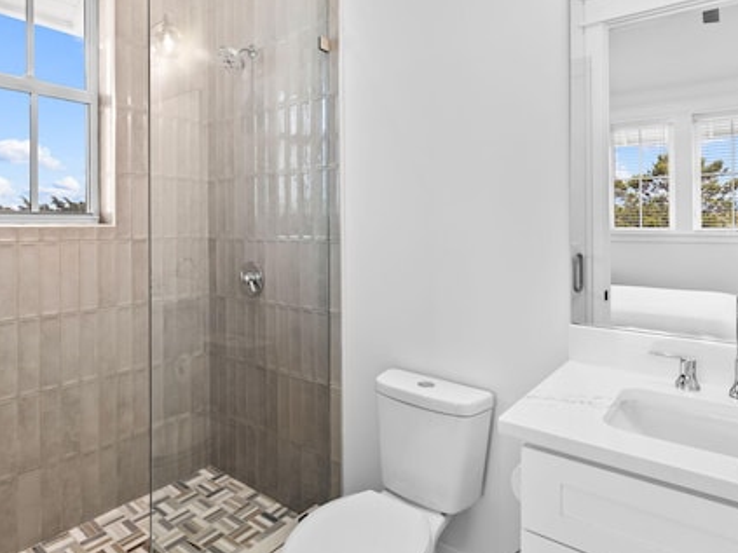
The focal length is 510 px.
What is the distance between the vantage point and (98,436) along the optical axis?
2102 mm

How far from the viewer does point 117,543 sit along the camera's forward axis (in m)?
2.00

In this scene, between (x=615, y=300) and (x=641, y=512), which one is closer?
(x=641, y=512)

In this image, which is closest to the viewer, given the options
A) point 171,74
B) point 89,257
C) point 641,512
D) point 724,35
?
point 641,512

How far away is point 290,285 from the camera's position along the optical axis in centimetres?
185

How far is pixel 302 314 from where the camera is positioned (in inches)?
75.4

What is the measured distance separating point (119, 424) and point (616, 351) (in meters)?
1.94

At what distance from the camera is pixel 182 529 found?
1563 mm

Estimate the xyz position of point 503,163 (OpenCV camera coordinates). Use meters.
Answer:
(0.40, -0.35, 1.53)

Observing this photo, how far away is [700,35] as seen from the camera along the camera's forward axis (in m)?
1.23

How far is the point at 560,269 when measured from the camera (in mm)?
1467

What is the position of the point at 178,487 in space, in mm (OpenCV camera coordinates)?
(-579, 633, 1551)

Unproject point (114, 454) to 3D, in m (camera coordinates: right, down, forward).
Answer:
(-1.09, 0.75, 2.16)

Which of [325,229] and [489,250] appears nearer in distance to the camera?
[489,250]

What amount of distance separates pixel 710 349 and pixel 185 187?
1476mm

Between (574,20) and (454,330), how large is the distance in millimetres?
981

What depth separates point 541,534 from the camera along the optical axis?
1.04m

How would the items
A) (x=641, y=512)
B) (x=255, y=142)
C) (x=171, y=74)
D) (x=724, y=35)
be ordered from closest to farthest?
(x=641, y=512)
(x=724, y=35)
(x=171, y=74)
(x=255, y=142)

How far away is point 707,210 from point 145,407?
7.27 ft

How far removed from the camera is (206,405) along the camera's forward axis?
162 cm

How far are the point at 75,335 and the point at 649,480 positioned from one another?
6.52ft

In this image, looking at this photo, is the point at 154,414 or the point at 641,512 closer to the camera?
the point at 641,512

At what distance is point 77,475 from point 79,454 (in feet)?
0.27
